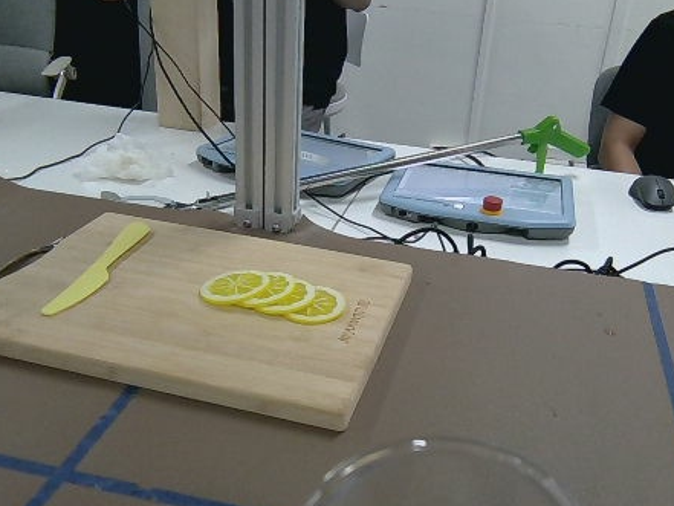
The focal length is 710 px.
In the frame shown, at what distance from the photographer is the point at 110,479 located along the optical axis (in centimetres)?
43.8

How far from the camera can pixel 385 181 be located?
4.022ft

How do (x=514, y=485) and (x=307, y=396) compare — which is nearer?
(x=514, y=485)

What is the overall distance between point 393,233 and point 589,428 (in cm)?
56.0

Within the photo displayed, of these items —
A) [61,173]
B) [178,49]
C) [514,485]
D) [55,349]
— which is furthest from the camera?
[178,49]

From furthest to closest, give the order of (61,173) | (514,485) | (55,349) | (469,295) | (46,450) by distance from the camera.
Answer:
1. (61,173)
2. (469,295)
3. (55,349)
4. (46,450)
5. (514,485)

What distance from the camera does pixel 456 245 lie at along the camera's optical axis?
0.964m

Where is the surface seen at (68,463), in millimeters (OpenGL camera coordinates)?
(-168, -132, -449)

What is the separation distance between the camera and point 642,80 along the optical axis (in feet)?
5.086

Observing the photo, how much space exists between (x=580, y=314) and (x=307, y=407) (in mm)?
298

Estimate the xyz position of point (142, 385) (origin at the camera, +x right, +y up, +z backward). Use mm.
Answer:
(-140, -96, -518)

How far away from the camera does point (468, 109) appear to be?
2.582m

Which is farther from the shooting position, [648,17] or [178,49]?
[648,17]

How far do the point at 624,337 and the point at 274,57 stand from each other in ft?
1.356

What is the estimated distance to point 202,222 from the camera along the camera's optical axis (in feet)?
2.515

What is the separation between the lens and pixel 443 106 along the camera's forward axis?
8.538ft

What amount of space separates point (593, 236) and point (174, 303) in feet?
2.290

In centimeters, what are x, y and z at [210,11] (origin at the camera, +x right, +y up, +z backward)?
(-24.4, 46.6, -139.2)

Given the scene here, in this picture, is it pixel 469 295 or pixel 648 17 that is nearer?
pixel 469 295

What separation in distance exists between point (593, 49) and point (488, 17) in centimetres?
37.8

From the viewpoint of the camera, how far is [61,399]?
504mm

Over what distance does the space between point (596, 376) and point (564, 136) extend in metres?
0.762

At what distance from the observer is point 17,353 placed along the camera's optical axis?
21.29 inches
